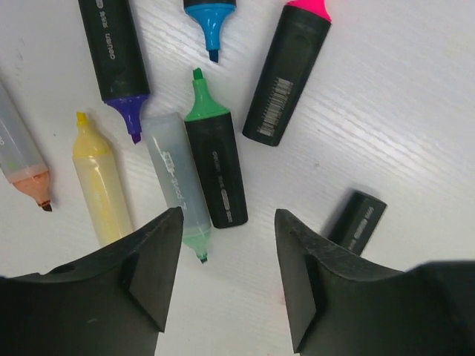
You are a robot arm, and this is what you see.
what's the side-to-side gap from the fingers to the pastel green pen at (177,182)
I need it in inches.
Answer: left: 1.3 inches
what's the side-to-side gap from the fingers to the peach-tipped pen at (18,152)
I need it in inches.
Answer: left: 5.0 inches
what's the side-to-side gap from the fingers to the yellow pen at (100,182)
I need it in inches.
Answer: left: 3.1 inches
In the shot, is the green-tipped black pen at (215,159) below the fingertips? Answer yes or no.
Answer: no
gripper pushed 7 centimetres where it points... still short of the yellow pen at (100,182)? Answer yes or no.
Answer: no
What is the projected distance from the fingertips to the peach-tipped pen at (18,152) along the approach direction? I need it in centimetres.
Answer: 4.1 centimetres
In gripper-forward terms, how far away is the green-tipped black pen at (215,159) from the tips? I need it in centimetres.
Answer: 3.6 centimetres
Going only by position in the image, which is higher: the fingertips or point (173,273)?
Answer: the fingertips
